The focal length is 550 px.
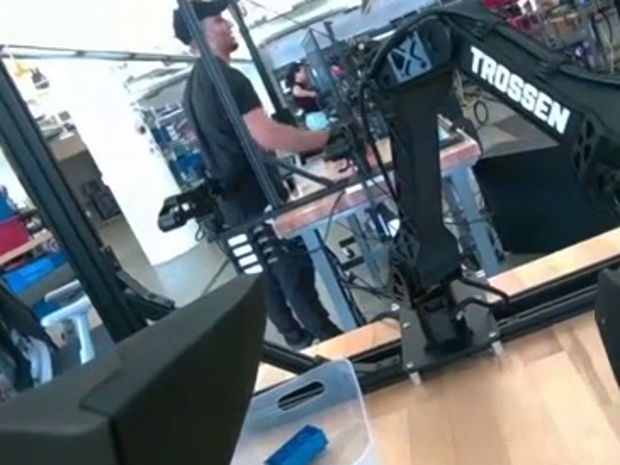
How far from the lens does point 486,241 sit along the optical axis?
217.1 centimetres

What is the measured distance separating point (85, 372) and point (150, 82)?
5302 mm

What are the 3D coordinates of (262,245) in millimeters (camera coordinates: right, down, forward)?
(-163, 44, 2048)

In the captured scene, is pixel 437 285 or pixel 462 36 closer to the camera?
pixel 462 36

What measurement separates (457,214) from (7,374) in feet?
6.20

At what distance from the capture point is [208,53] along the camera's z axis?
6.605 feet

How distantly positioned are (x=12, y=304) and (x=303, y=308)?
119.4cm

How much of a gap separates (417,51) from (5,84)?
0.48 meters

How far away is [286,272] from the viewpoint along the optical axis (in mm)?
2142

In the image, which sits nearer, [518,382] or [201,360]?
[201,360]

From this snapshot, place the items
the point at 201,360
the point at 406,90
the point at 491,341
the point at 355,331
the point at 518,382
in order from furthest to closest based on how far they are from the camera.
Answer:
the point at 355,331
the point at 491,341
the point at 518,382
the point at 406,90
the point at 201,360

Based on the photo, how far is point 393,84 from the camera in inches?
18.49

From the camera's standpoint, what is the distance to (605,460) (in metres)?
0.43

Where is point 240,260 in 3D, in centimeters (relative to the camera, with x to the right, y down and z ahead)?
(-24.5, 10.0, 208.5)

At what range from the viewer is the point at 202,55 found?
201.9 cm

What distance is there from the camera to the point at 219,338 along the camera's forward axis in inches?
3.30

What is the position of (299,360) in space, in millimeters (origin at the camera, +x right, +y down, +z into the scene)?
(-9, 157, 696)

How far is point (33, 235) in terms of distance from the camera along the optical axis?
396.5 centimetres

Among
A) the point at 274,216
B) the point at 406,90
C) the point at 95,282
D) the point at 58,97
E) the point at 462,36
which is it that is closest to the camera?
the point at 462,36

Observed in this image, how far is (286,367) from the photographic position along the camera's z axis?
0.70m

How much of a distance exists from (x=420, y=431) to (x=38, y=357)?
88.42 inches

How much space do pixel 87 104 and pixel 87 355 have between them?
10.226 ft

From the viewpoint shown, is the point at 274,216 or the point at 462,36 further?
the point at 274,216
